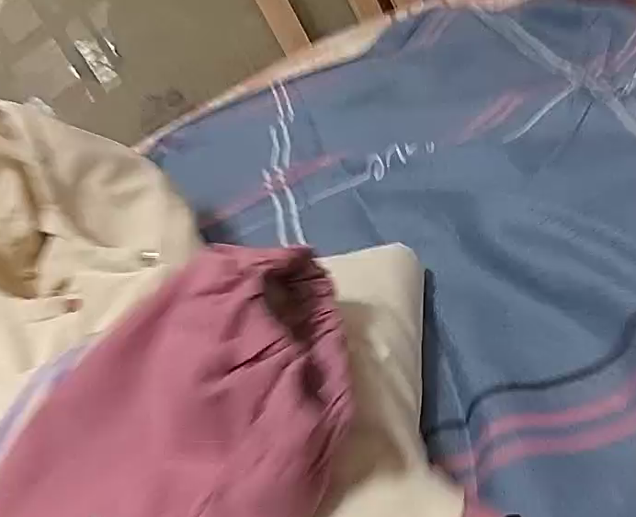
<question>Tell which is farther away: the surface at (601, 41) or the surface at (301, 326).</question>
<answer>The surface at (601, 41)</answer>
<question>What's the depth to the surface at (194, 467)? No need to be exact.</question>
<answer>8 in</answer>
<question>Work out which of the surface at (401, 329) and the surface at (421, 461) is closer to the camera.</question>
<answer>The surface at (421, 461)</answer>
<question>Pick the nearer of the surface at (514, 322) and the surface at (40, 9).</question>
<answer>The surface at (514, 322)</answer>
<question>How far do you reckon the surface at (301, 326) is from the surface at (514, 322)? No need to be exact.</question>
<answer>5 in</answer>
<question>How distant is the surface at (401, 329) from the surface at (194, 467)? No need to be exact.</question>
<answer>5 in</answer>
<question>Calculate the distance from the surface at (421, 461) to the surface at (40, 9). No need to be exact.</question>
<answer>41 in</answer>
